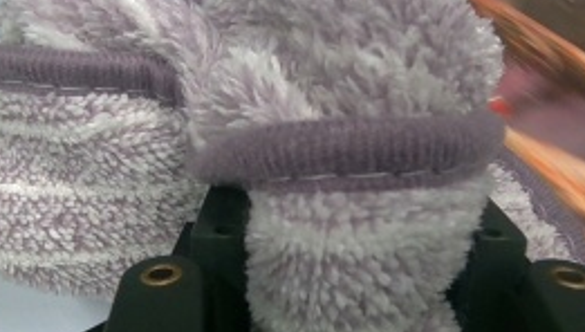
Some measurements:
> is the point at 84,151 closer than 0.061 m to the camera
No
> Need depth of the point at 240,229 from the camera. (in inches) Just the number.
2.9
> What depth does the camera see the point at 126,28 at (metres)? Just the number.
0.092
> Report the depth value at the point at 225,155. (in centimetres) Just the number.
7.7
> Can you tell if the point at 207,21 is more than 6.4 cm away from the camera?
Yes
